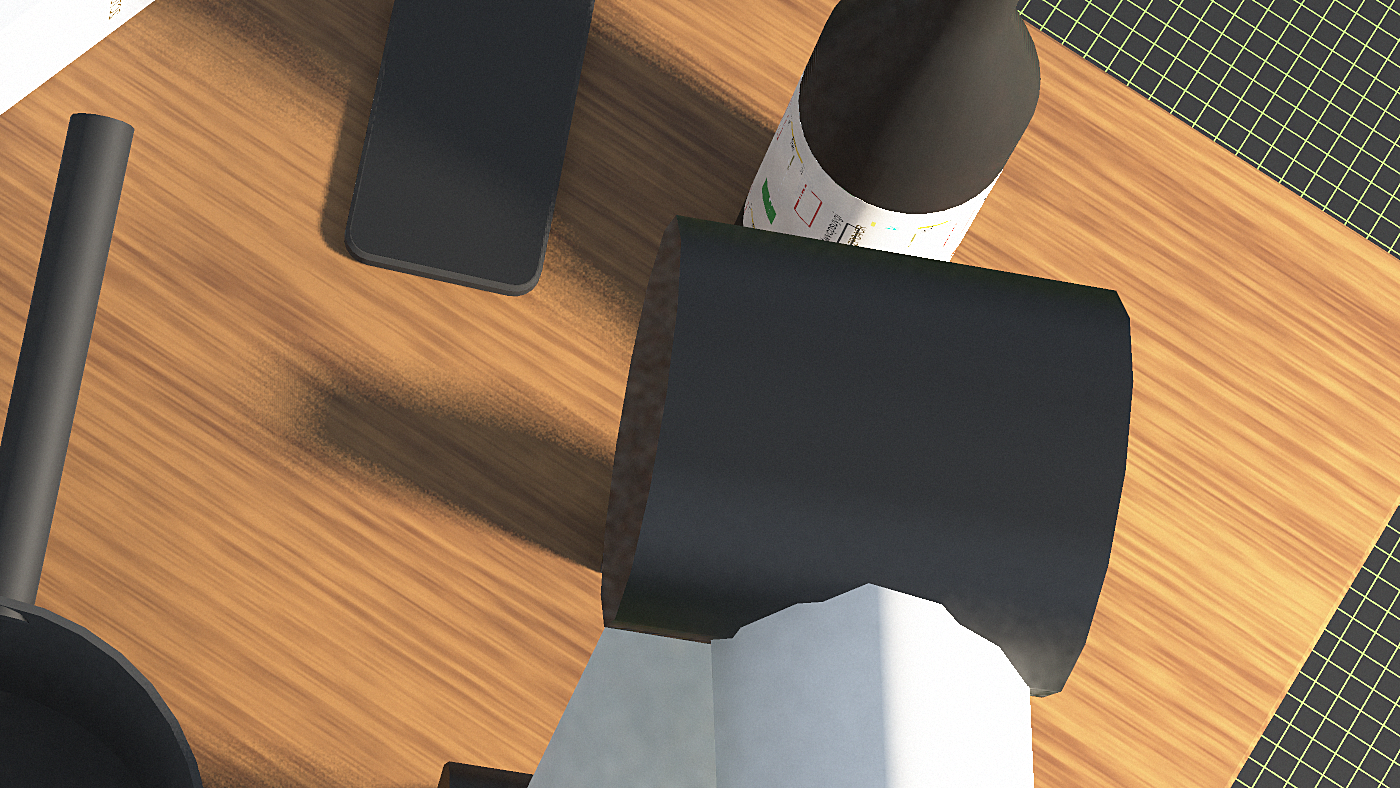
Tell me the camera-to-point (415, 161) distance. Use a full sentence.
The camera is separated from point (415, 161) by 1.68 m.
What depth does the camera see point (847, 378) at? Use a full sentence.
From the viewpoint of this photo, point (847, 378) is 1.02 m away.
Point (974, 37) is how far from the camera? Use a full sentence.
The distance between the lens and point (974, 37) is 1.47 m.
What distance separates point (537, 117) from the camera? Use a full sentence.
The depth of point (537, 117) is 1.69 m.
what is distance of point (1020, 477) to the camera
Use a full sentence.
Point (1020, 477) has a depth from the camera of 1.02 m.
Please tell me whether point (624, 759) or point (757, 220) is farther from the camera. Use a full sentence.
Comparing point (757, 220) and point (624, 759), the more distant object is point (757, 220).
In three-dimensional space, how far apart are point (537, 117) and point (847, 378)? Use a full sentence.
The straight-line distance between point (537, 117) and point (847, 378) is 0.69 m.
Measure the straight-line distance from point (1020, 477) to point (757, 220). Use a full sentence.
As the crow flies, point (1020, 477) to point (757, 220) is 0.62 m.
